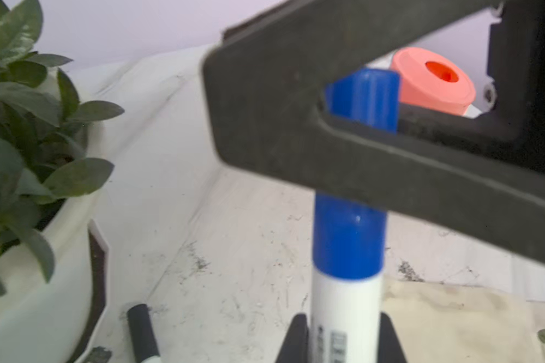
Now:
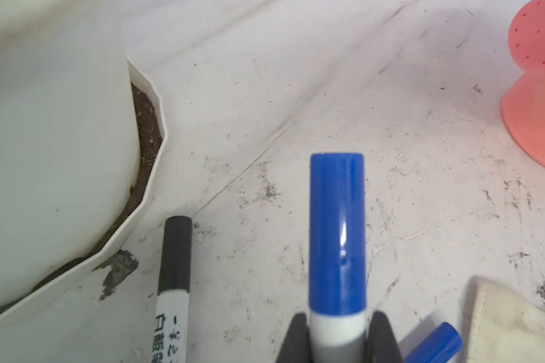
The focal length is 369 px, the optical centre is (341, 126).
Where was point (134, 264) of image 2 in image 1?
[108, 354]
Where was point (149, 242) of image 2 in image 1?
[116, 334]
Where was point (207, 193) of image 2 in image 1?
[151, 282]
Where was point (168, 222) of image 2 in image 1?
[129, 313]
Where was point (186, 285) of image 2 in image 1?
[157, 352]
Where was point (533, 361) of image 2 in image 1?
[401, 314]
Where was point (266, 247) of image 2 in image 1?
[208, 306]
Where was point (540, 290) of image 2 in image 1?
[400, 268]
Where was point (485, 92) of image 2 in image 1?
hidden
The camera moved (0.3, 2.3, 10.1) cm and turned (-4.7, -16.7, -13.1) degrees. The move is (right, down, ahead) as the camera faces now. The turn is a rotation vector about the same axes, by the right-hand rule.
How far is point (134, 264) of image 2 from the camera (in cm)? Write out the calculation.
Match in image 1: (108, 354)
Lens distortion: small, but non-square pixels can throw off triangulation
Estimated depth ≈ 18.1 cm
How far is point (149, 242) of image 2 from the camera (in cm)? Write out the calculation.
Match in image 1: (116, 334)
Lens distortion: small, but non-square pixels can throw off triangulation
Estimated depth ≈ 18.9 cm
